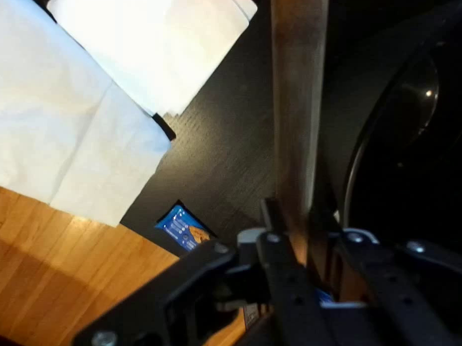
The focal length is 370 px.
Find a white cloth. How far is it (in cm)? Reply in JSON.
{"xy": [35, 127], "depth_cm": 44.2}
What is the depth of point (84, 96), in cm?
43.0
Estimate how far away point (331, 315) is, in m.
0.093
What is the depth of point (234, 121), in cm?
47.7
